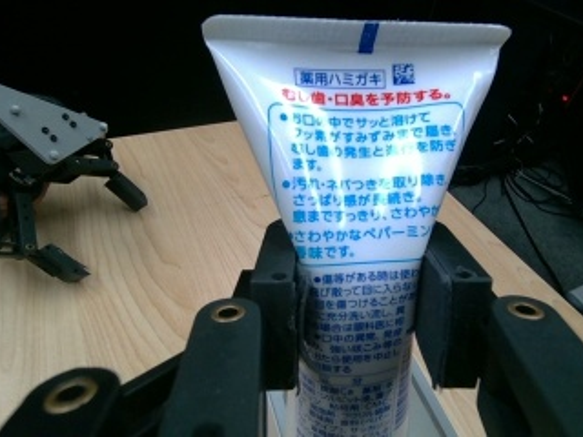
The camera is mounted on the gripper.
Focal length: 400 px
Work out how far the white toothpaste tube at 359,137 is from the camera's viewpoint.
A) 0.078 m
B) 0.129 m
A) 0.078 m
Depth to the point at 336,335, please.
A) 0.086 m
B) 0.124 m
A) 0.086 m
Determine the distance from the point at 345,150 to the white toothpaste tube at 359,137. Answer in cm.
0.4 cm
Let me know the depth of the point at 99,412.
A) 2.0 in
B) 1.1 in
A) 2.0 in
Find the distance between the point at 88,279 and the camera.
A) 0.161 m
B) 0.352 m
B) 0.352 m
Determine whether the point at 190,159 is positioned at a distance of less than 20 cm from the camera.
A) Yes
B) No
B) No
